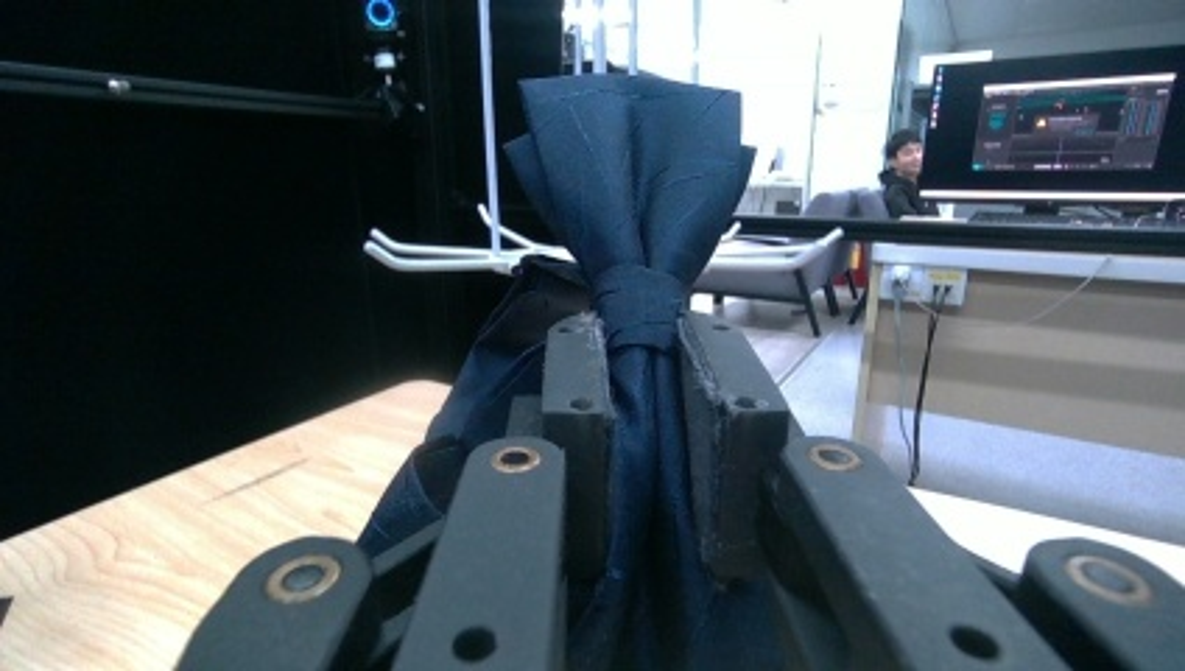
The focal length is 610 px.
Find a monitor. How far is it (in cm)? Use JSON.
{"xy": [1055, 130], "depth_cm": 145.9}
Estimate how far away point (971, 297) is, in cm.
129.6
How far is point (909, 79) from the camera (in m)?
3.867
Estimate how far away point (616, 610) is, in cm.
8.5
